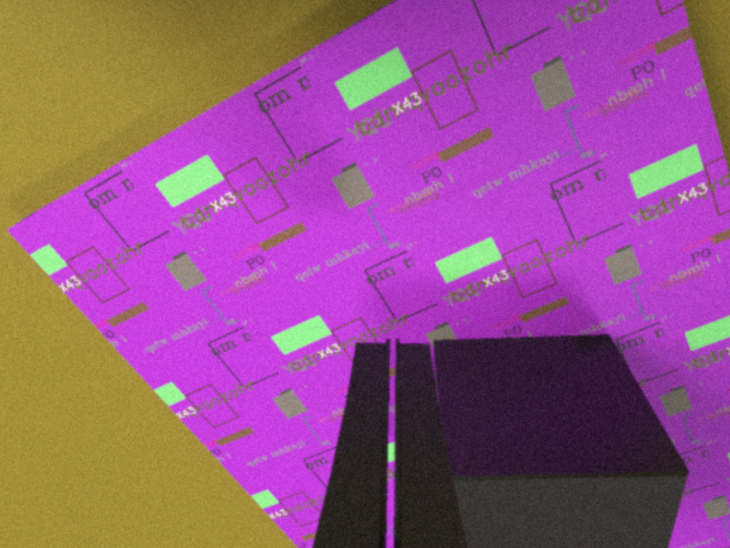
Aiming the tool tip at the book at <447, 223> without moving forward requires 0.013 m right and 0.009 m up.
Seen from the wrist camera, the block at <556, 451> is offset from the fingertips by 0.034 m right.
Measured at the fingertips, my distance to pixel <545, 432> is 0.041 m.
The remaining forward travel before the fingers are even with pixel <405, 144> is 0.043 m.
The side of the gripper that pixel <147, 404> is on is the left.
